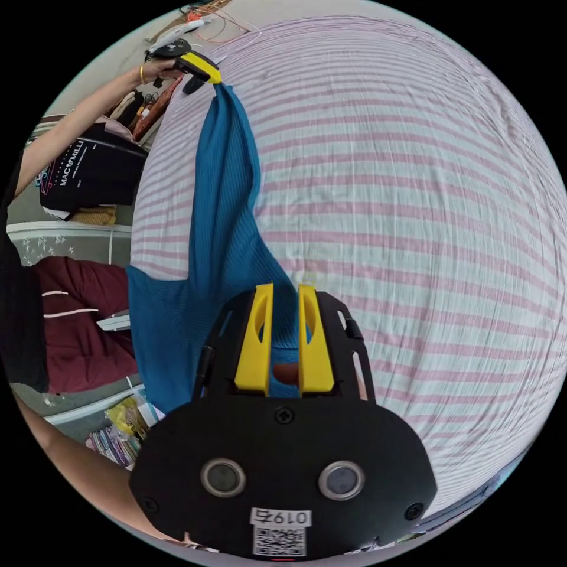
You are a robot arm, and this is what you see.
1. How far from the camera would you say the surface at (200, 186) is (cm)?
24.7 centimeters
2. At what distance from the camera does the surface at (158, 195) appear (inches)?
13.6 inches
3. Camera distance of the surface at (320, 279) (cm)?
19.8 centimeters
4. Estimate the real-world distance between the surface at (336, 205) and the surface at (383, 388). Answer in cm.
23.9 centimeters
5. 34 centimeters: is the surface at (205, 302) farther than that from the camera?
No
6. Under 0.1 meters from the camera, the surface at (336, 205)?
No
